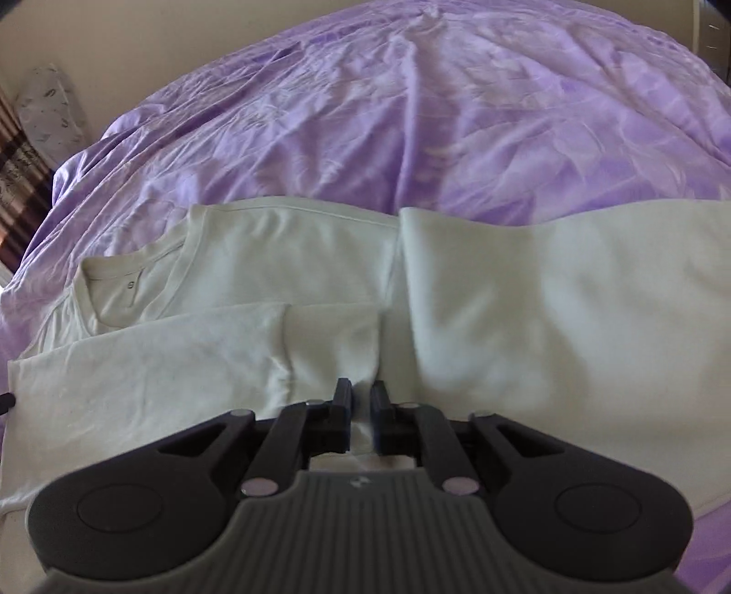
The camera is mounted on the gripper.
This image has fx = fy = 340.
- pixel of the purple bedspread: (411, 114)
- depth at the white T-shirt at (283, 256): 22.5 cm
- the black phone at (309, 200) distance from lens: No black phone in this image
